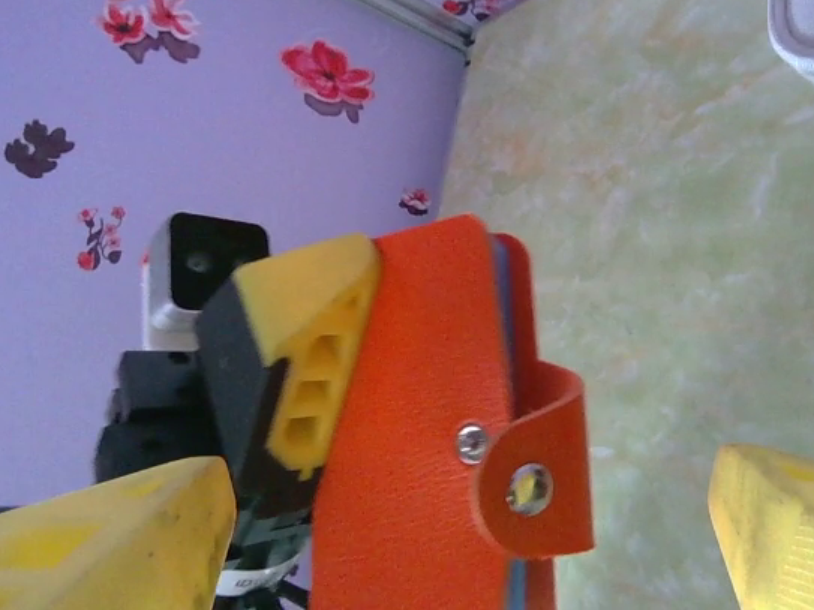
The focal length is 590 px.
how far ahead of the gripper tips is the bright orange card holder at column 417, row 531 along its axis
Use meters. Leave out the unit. 0.026
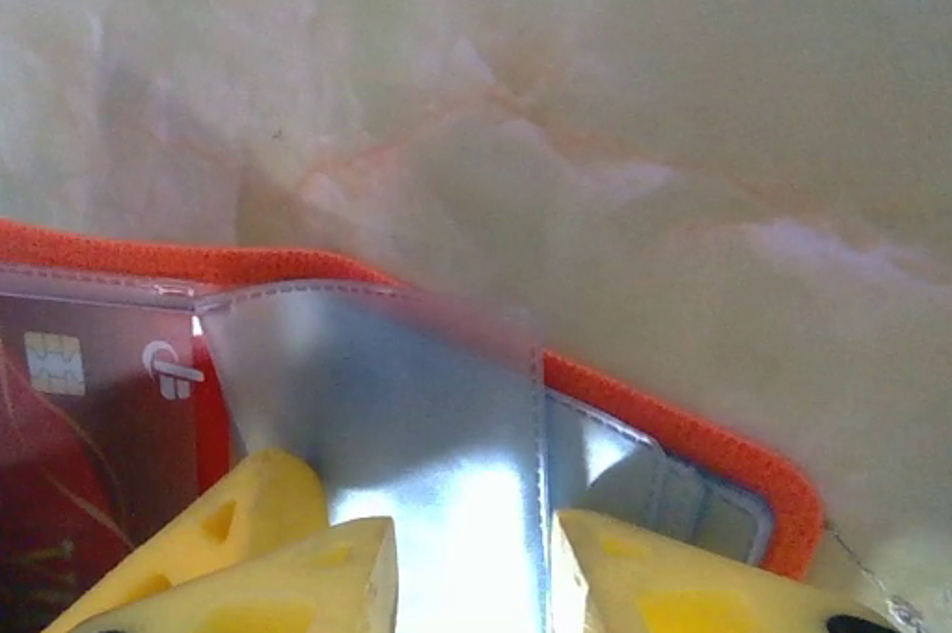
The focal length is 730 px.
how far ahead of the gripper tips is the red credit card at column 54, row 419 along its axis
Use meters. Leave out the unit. 0.026
